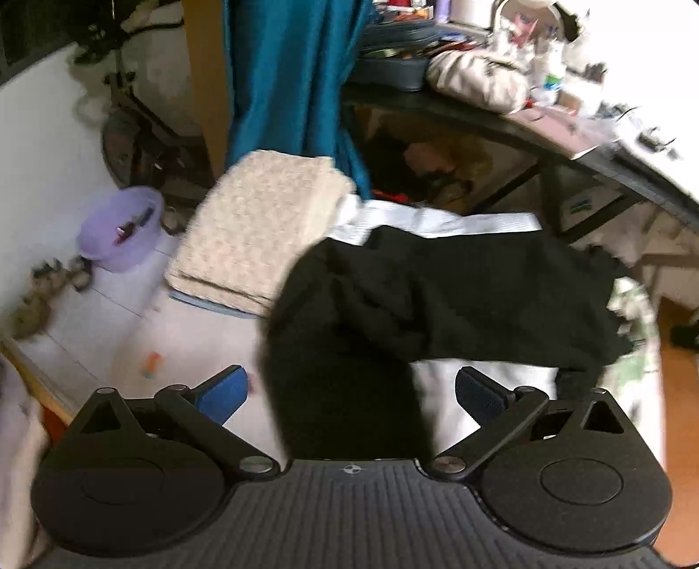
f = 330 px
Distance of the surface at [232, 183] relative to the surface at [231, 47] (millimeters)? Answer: 246
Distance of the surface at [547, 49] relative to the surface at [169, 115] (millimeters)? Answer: 1653
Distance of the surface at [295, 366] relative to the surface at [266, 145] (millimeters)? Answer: 436
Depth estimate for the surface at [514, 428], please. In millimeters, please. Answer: 70
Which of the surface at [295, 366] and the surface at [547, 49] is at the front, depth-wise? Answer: surface at [295, 366]
